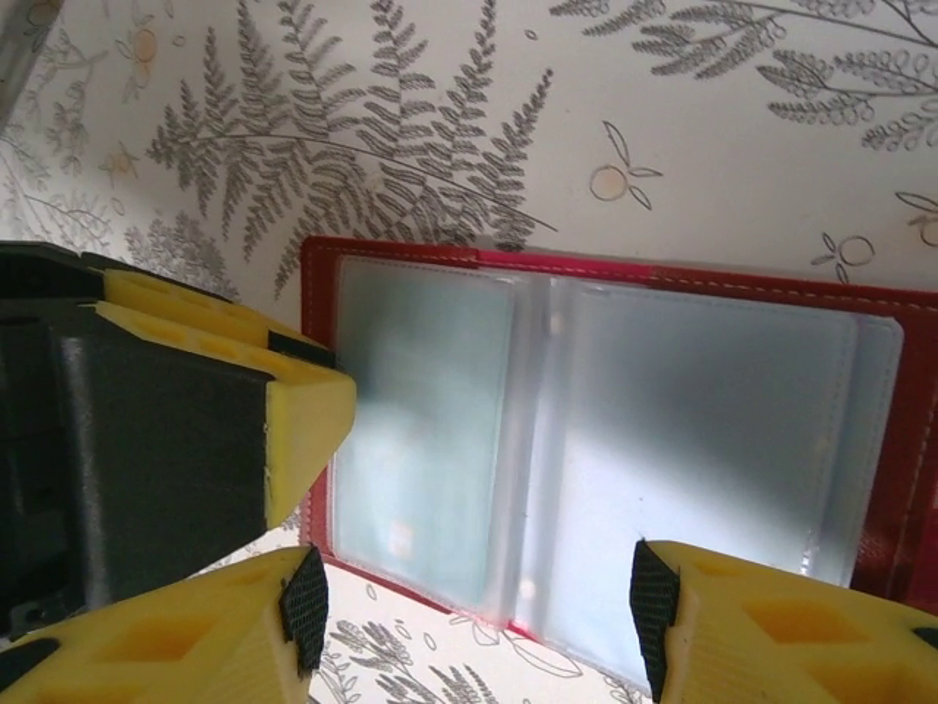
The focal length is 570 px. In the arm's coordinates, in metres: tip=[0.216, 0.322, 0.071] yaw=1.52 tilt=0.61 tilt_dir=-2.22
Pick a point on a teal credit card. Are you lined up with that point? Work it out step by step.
Teal credit card: at (425, 426)
Going straight down, the gripper lands at: (581, 480)
Gap right in the picture ≈ -0.045 m
Gap up in the picture ≈ 0.008 m
Picture right, in the arm's axes = (cos(yaw), sin(yaw)) = (cos(1.52), sin(1.52)) = (0.051, 0.999)
Picture up, in the arm's axes = (-sin(yaw), cos(yaw)) = (-0.999, 0.051)
Move = gap right · picture right + gap up · picture up = -0.045 · (0.051, 0.999) + 0.008 · (-0.999, 0.051) = (-0.010, -0.045) m
Goal = tip + move = (0.216, 0.322) + (-0.010, -0.045) = (0.206, 0.277) m
Distance to move = √((-0.010)² + (-0.045)²) = 0.046 m
Lined up (within 0.02 m)? 0.046 ≥ 0.02, so no
